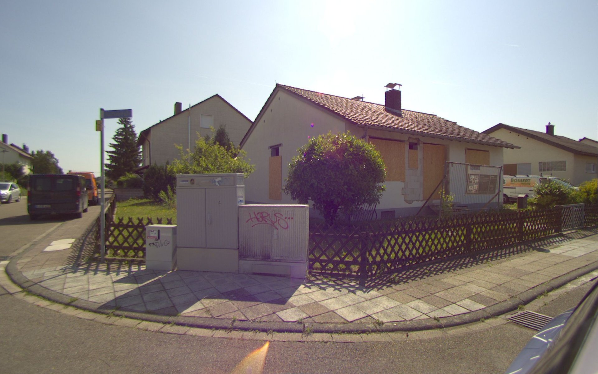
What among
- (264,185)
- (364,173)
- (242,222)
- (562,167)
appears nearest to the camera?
(242,222)

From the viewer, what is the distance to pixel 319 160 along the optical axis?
26.0 feet

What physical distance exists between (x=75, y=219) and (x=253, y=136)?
923 centimetres

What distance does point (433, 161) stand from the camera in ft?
46.3

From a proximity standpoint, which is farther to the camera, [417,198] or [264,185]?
[264,185]

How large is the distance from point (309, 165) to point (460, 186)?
10.1 metres

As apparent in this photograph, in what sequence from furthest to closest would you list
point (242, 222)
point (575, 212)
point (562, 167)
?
point (562, 167) > point (575, 212) > point (242, 222)

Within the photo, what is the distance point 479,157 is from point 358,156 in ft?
36.0

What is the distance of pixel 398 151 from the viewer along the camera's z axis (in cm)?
1247

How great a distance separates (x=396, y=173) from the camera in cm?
1237

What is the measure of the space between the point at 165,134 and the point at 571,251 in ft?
95.7

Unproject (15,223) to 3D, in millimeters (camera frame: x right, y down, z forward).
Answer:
(-10933, 1501, 12094)

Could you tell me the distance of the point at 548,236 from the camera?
8581 mm

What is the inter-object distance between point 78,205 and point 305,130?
10459 millimetres

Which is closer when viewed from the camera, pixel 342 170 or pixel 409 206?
pixel 342 170

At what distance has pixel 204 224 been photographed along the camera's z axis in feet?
16.9

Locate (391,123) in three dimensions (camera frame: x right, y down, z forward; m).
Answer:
(3.63, -2.15, 11.57)

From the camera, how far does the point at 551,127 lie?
3092cm

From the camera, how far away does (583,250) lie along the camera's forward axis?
6.92 metres

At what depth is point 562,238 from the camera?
848 centimetres

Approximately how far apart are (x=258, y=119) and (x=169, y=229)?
40.2ft

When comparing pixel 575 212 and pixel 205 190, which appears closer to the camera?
pixel 205 190

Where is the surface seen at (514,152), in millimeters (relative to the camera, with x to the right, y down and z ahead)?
(18905, -2572, 26676)
